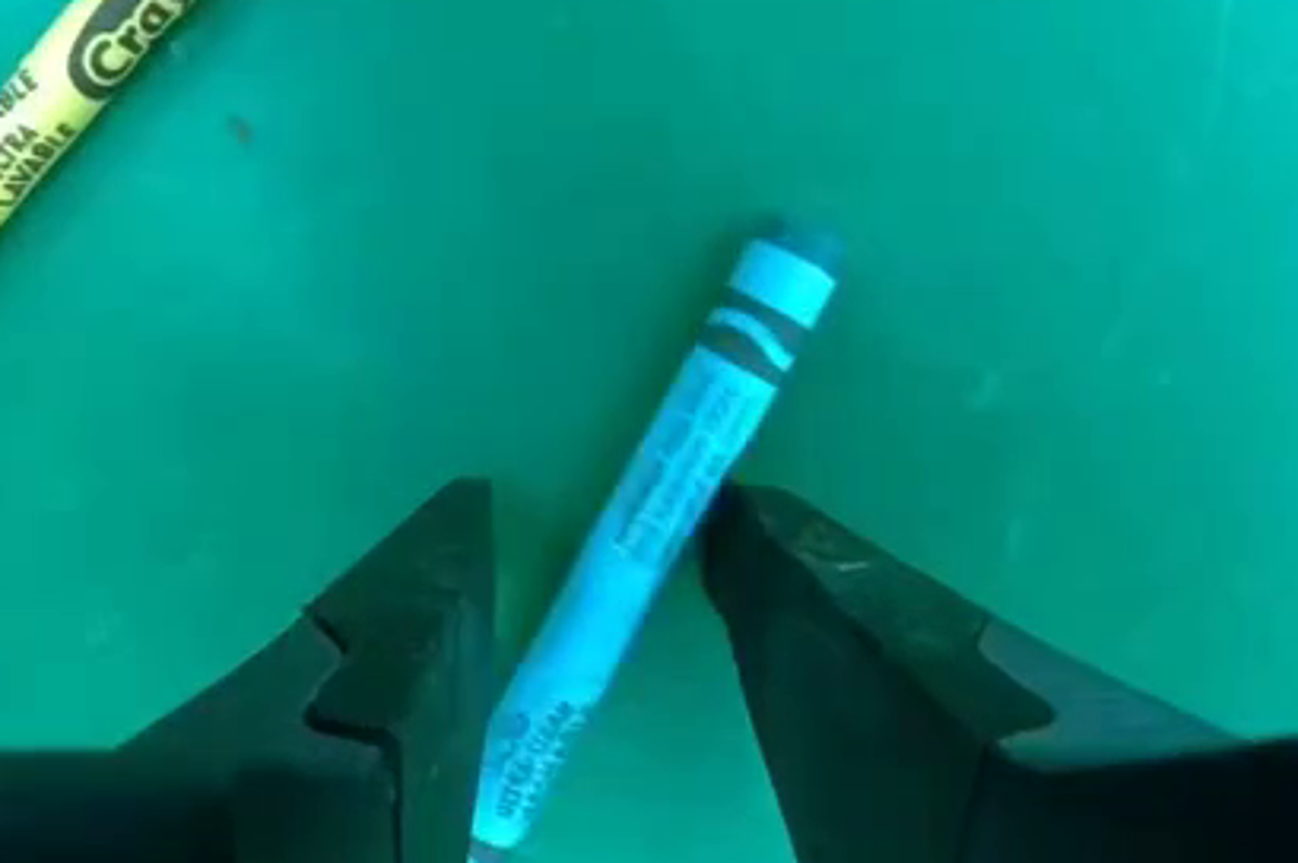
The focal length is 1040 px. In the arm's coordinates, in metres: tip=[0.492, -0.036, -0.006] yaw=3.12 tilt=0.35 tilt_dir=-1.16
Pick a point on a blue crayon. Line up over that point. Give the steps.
Blue crayon: pixel (645, 531)
Going straight down, the gripper lands at: (635, 537)
Gap right in the picture ≈ 0.002 m
Gap up in the picture ≈ 0.003 m
Picture right, in the arm's axes = (cos(yaw), sin(yaw)) = (cos(3.12), sin(3.12)) = (-1.000, 0.022)
Picture up, in the arm's axes = (-sin(yaw), cos(yaw)) = (-0.022, -1.000)
Move = gap right * picture right + gap up * picture up = 0.002 * (-1.000, 0.022) + 0.003 * (-0.022, -1.000) = (-0.002, -0.003) m
Target = tip + move = (0.492, -0.036) + (-0.002, -0.003) = (0.490, -0.039) m
Distance to move = sqrt((-0.002)^2 + (-0.003)^2) = 0.004 m
Lined up before moving (within 0.02 m)? 0.004 < 0.02, so yes
